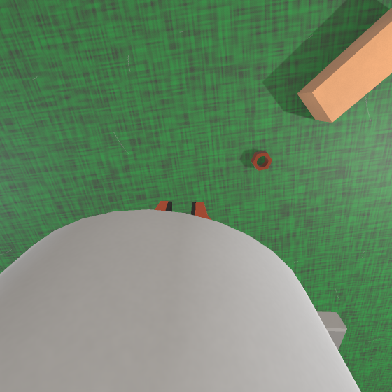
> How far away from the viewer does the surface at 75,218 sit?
11.1 inches
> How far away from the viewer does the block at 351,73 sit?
7.7 inches
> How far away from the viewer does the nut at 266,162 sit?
9.9 inches
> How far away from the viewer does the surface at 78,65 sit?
8.5 inches
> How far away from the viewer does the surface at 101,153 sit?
9.8 inches
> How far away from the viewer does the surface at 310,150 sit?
10.0 inches
